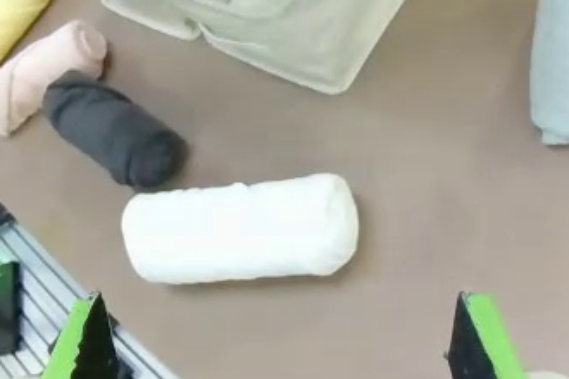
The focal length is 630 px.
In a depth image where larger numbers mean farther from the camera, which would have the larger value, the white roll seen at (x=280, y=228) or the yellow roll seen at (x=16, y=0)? the yellow roll
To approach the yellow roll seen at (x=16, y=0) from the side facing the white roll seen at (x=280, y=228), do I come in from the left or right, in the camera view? right
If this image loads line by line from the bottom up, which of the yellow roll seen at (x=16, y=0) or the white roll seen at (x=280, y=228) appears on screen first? the white roll
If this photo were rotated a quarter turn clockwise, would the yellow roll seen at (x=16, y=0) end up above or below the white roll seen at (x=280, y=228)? above
